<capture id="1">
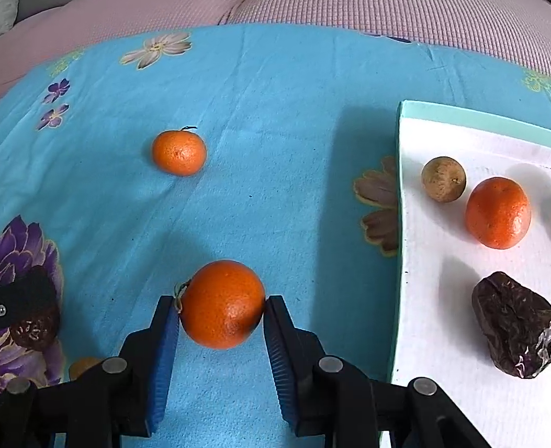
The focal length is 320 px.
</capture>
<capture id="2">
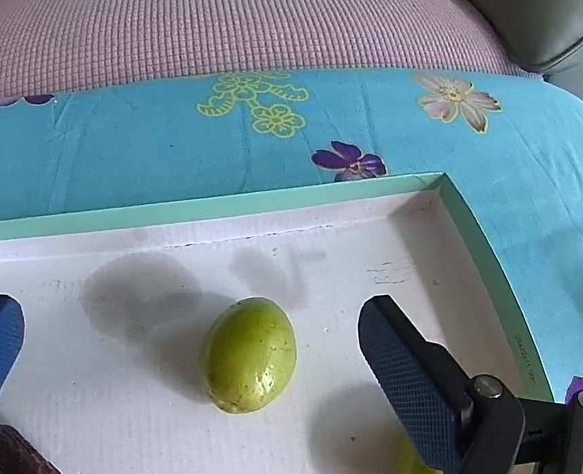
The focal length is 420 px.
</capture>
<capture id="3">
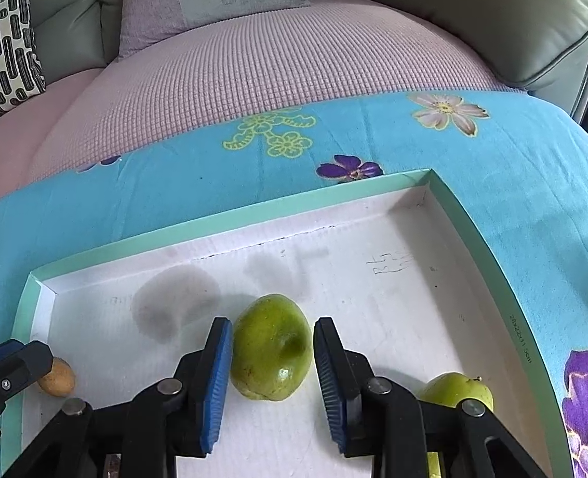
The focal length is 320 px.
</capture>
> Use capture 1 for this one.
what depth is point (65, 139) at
24.3 centimeters.
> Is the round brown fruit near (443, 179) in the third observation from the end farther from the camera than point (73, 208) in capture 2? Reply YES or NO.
NO.
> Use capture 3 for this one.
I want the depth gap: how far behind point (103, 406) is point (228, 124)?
14.3 centimeters.
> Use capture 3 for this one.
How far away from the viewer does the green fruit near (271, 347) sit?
12.6 centimeters.
